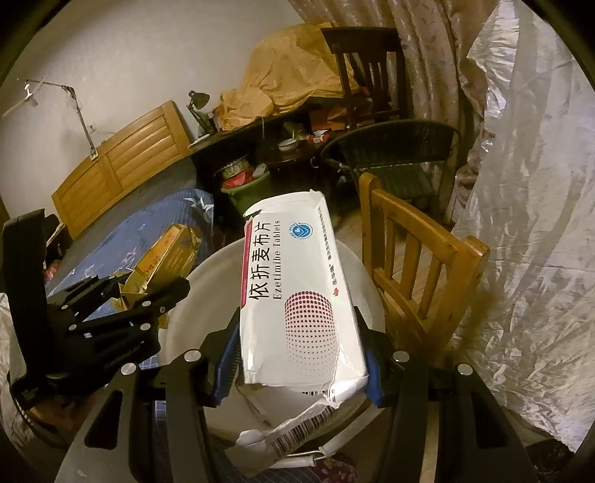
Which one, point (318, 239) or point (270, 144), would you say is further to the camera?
point (270, 144)

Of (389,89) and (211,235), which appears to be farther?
(389,89)

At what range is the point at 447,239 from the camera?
0.752ft

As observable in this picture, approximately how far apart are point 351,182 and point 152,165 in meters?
1.57

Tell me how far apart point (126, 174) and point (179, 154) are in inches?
20.16

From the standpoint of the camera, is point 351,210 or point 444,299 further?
point 351,210

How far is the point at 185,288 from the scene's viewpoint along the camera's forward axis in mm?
169

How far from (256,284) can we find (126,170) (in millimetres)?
2056

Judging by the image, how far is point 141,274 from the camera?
0.17m

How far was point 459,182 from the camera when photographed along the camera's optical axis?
78.0cm

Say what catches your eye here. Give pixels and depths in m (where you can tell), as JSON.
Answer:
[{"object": "white bucket", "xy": [201, 297], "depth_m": 0.295}, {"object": "carton", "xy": [164, 256], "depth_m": 0.162}, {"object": "white tablet box", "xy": [298, 290], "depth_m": 0.110}, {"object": "wooden chair", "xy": [417, 268]}]

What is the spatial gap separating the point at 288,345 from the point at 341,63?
3.385ft

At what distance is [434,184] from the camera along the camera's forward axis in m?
0.88

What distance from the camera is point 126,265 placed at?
1.527 feet

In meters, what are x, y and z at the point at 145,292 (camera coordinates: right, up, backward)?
(-0.118, -0.032, -0.146)

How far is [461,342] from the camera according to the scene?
0.35 metres

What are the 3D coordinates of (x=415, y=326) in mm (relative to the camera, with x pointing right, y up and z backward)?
(212, -134, -355)

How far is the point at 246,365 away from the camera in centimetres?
8.4
